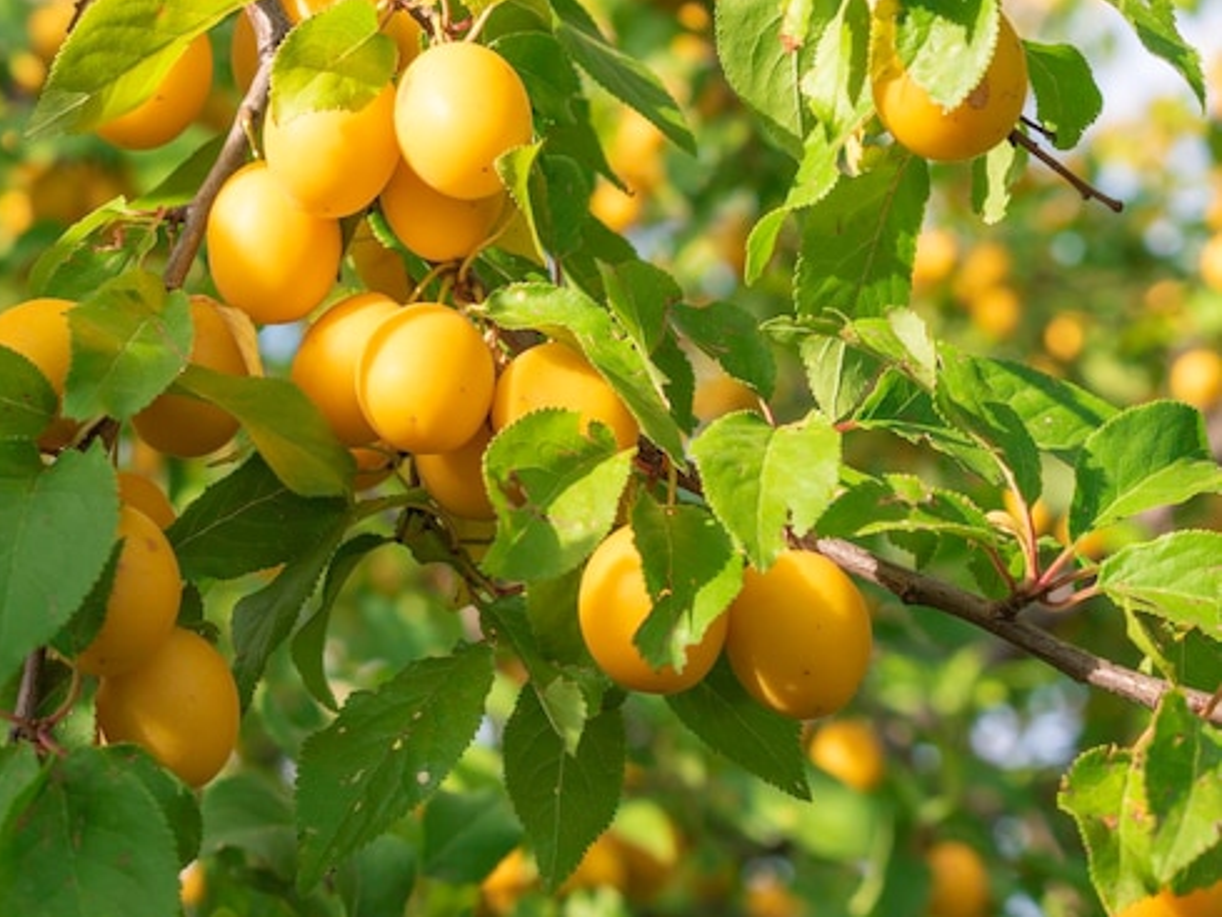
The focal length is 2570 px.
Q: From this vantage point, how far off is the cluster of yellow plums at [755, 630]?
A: Approximately 48.7 cm
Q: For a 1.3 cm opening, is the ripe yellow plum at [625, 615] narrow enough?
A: No
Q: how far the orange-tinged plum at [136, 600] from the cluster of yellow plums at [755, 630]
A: Approximately 11.7 cm
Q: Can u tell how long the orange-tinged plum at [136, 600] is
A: Approximately 2.8 cm
